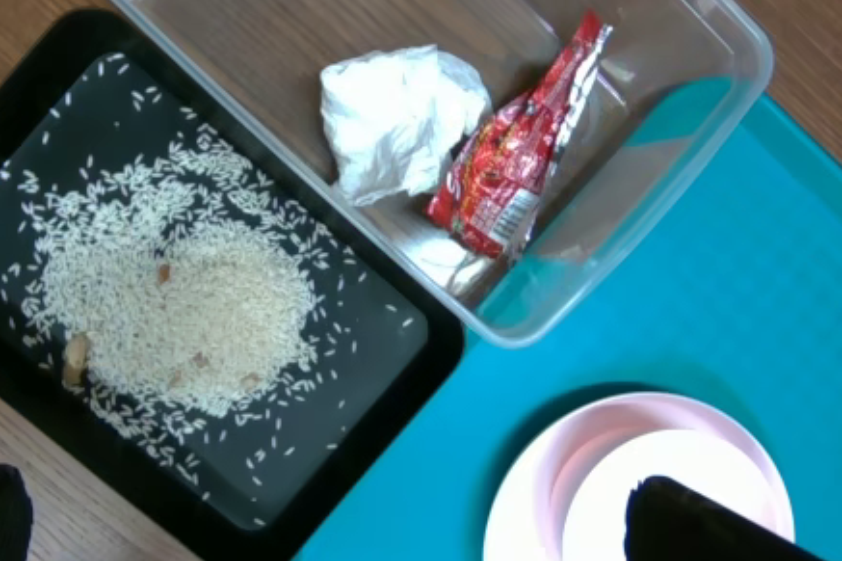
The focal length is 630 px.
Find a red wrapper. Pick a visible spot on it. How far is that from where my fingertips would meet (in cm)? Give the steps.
Where the fingertips would meet: at (325, 501), depth ≈ 9.5 cm
Red wrapper: at (486, 201), depth ≈ 33.8 cm
Forward = object depth - fingertip depth = 33.8 - 9.5 = 24.3 cm
Right of the fingertips ≈ 8.4 cm
Down from the fingertips ≈ -7.6 cm
Total distance = √(forward² + right² + down²) = √(24.3² + 8.4² + (-7.6)²) = 26.8 cm
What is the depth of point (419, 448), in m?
0.37
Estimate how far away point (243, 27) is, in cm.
35.6
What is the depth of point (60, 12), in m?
0.35
